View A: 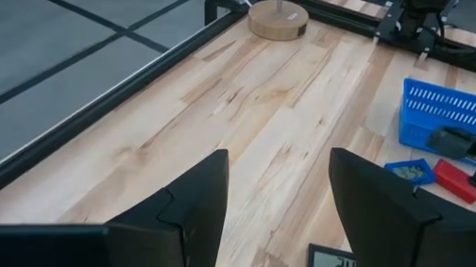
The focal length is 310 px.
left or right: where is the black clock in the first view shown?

Right.

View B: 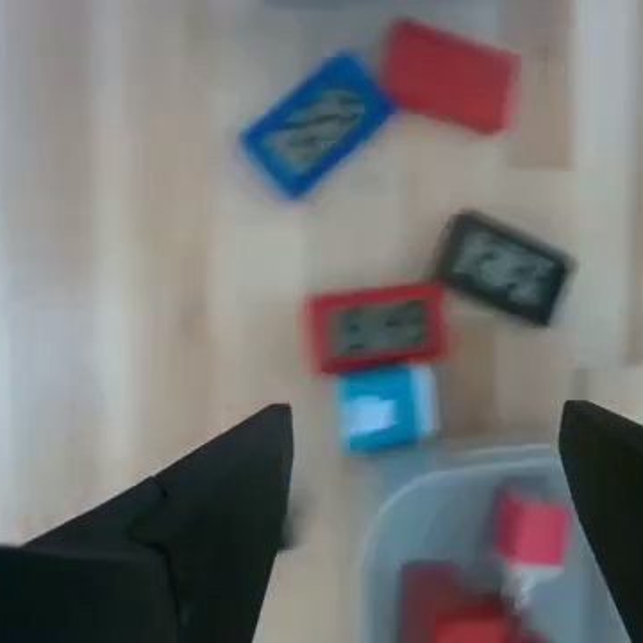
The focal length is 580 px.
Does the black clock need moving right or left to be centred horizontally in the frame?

Left.

